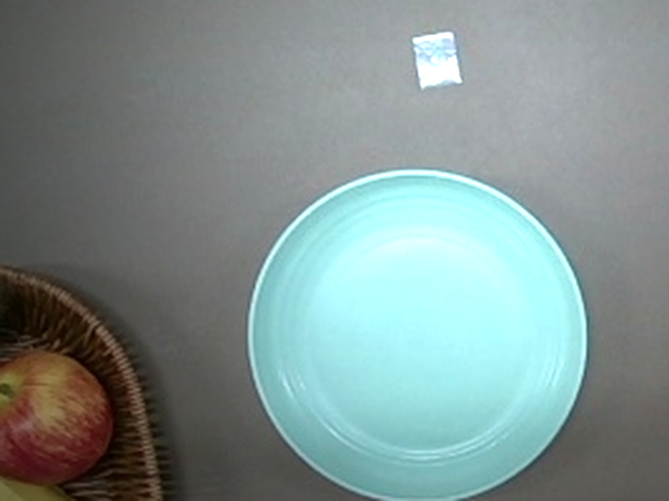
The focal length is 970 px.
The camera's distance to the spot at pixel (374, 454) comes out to 23.1 in.
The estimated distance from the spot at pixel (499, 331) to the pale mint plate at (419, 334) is 1.9 in.
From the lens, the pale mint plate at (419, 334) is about 23.1 in away.
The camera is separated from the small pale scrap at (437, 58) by 23.0 in.
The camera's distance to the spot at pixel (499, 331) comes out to 22.8 in.
